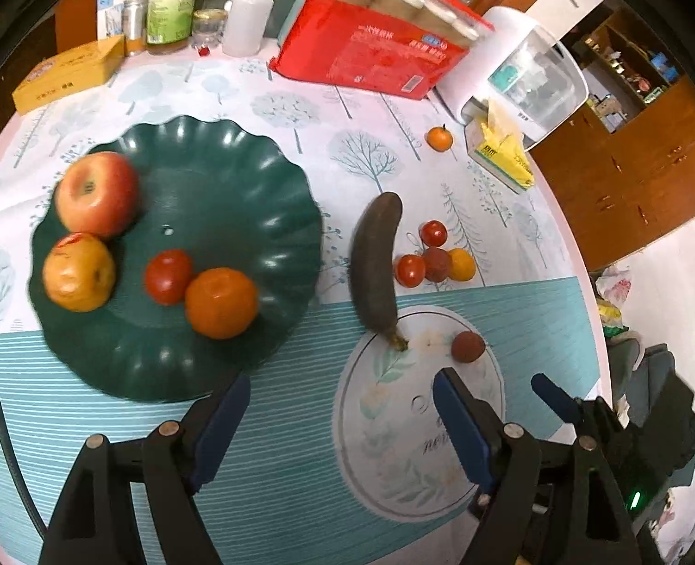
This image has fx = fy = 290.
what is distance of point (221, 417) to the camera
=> Roughly 0.078 m
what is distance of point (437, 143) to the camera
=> Roughly 0.368 m
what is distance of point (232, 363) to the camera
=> Roughly 0.159 m
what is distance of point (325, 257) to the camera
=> Roughly 0.239 m
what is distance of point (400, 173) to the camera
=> Roughly 0.324 m
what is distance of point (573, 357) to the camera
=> Roughly 0.368 m
